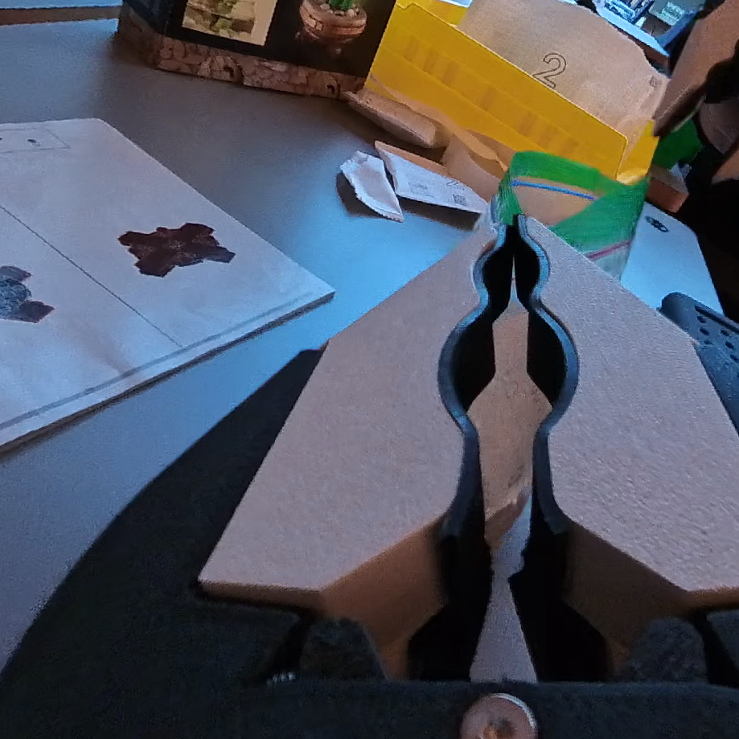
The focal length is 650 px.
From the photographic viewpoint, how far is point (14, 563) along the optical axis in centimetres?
21.1

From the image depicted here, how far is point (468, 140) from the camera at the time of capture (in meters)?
0.570

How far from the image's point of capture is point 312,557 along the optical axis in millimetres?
74

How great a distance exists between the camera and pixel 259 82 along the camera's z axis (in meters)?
0.533

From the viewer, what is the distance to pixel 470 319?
0.101 metres

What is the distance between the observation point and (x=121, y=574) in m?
0.077

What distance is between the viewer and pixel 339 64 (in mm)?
565

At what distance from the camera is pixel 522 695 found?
0.055m

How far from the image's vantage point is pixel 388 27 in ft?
1.970

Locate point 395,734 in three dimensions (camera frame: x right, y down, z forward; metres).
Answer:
(0.003, 0.027, 0.055)
